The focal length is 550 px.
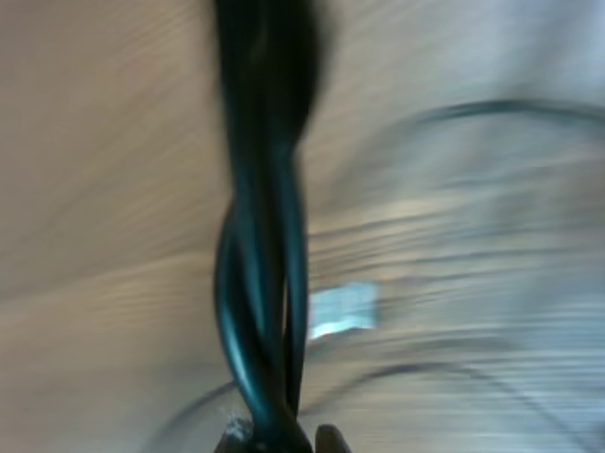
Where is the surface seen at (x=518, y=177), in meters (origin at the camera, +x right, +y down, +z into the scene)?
(0.097, -0.022, 0.246)

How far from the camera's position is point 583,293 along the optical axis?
9.55 inches

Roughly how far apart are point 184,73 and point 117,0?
6.6cm

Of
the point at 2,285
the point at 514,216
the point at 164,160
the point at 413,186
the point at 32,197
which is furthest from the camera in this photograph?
the point at 2,285

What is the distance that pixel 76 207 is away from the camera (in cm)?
40.1

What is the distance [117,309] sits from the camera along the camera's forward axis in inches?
15.93

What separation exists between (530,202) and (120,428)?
14.19 inches

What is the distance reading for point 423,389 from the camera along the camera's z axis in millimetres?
293

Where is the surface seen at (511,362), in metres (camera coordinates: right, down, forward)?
(0.103, 0.067, 0.266)

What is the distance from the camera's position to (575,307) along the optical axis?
24.6cm

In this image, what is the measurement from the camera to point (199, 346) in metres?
0.37

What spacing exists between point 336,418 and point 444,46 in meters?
0.22

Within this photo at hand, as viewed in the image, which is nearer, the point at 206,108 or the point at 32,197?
the point at 206,108

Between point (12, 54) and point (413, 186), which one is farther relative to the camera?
point (12, 54)

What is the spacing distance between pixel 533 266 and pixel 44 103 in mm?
340

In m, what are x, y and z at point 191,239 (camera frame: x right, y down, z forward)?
(-0.071, 0.009, 0.352)

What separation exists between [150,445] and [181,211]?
20.1 centimetres

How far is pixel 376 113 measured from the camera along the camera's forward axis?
0.27 metres

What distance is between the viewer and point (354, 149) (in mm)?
282

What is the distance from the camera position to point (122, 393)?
425 millimetres

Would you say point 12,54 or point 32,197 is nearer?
point 12,54

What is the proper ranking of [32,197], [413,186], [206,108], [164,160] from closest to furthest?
[413,186], [206,108], [164,160], [32,197]

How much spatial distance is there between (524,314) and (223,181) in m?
0.18
